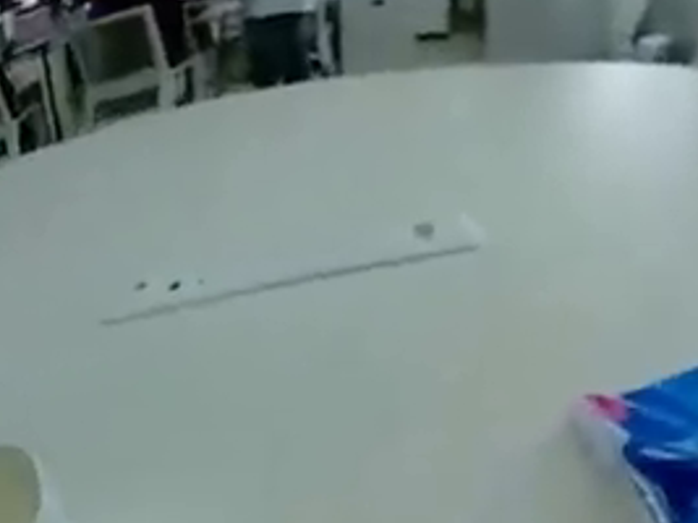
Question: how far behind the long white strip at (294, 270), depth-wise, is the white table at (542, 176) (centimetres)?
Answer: about 8.7 centimeters

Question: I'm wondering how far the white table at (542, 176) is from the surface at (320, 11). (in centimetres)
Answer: about 257.0 centimeters

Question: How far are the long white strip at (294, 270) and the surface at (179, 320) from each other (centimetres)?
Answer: about 9.3 centimeters

